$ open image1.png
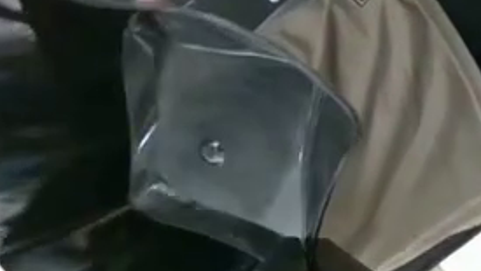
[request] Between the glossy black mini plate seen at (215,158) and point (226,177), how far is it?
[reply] 0.5 cm
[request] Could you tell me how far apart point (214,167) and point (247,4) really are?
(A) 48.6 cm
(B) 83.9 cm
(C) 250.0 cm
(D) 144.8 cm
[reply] C
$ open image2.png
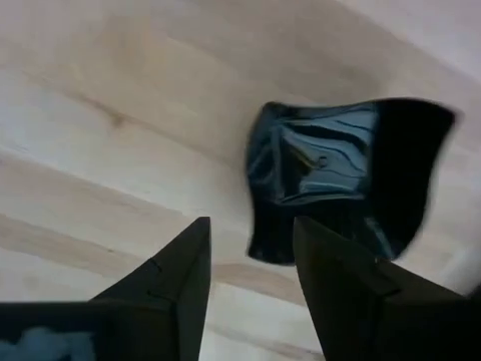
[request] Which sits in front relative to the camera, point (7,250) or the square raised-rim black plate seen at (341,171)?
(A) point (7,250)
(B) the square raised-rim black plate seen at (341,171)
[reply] B
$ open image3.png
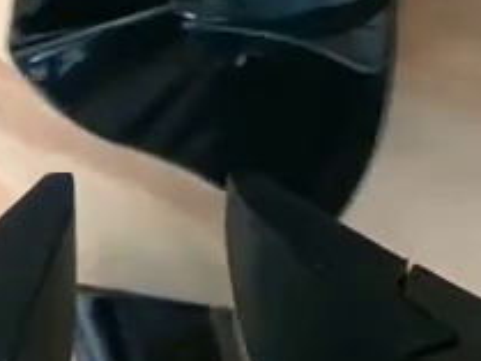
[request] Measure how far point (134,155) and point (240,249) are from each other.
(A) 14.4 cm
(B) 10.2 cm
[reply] B
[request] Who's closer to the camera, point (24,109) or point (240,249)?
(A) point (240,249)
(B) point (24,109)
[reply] A
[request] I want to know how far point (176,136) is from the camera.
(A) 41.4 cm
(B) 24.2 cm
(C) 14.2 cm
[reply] C
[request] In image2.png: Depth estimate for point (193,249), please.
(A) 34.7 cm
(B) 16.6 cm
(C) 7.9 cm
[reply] C
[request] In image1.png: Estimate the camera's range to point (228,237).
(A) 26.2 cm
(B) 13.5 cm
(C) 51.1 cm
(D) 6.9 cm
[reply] B
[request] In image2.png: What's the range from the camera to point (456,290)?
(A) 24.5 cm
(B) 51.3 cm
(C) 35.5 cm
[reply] A
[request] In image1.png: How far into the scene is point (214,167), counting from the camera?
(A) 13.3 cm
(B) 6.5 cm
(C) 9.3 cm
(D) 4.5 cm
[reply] A
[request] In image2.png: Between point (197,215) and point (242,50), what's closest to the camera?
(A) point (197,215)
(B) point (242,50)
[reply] B
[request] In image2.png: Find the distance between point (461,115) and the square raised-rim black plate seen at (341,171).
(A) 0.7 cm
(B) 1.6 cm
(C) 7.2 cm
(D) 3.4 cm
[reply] C
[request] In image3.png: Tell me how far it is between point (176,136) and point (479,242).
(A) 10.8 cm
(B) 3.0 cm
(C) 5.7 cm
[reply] C
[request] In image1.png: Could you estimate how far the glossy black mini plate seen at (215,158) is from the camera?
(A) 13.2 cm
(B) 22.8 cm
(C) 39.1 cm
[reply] A
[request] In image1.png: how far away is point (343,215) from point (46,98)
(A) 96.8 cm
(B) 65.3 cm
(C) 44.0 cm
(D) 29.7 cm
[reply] B
